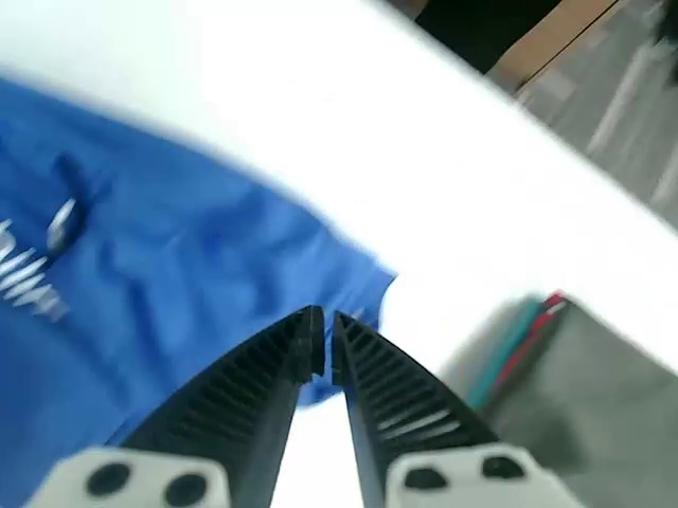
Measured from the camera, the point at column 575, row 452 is 26.7 cm away.
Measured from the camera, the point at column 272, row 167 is 33.2 cm away.
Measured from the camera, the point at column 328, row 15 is 37.1 cm away.
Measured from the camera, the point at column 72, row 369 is 27.0 cm away.
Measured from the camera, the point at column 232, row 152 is 32.8 cm away.
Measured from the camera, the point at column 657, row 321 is 37.4 cm away.
